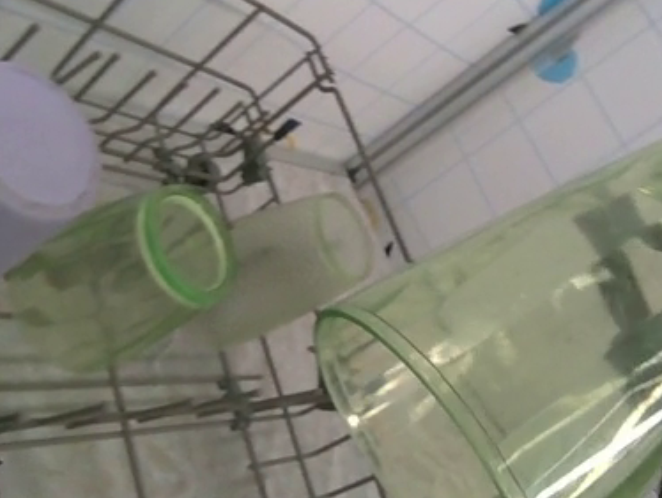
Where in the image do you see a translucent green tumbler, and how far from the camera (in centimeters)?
(535, 392), 14.7 centimeters

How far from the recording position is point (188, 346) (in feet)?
1.598

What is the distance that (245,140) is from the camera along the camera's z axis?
54.3 centimetres

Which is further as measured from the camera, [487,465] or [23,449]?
[23,449]

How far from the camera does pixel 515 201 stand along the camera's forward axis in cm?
81.6

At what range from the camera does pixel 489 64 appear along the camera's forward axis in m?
0.809

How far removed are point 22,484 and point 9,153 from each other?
202mm

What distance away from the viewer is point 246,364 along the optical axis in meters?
0.529

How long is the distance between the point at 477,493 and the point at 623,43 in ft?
2.305

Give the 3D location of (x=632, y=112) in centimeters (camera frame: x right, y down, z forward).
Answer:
(32.6, -14.7, 74.7)

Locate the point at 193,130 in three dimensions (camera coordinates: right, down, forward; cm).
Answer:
(-13.1, -11.3, 65.7)

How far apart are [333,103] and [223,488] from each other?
0.456 m

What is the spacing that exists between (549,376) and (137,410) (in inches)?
12.40

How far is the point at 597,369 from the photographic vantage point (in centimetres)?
15.4

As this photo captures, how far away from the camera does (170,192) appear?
343 mm

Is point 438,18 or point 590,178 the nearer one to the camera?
point 590,178

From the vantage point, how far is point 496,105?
32.84 inches

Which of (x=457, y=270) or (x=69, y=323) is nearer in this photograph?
(x=457, y=270)
